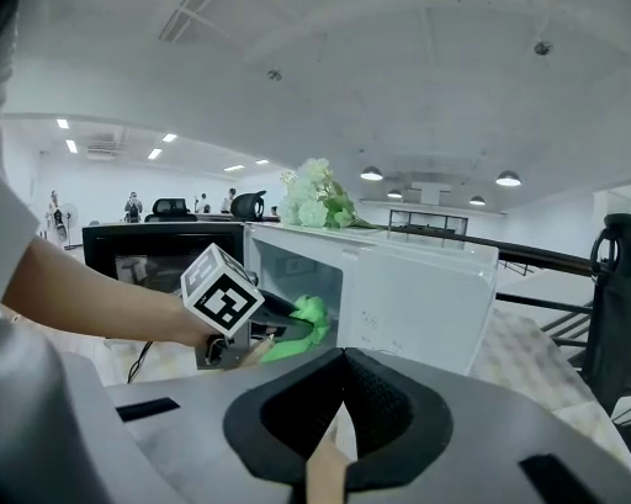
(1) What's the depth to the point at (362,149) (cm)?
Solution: 511.4 centimeters
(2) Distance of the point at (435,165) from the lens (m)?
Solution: 4.817 meters
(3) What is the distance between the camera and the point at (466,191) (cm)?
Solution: 523.8 centimeters
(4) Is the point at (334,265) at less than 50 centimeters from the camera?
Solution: yep
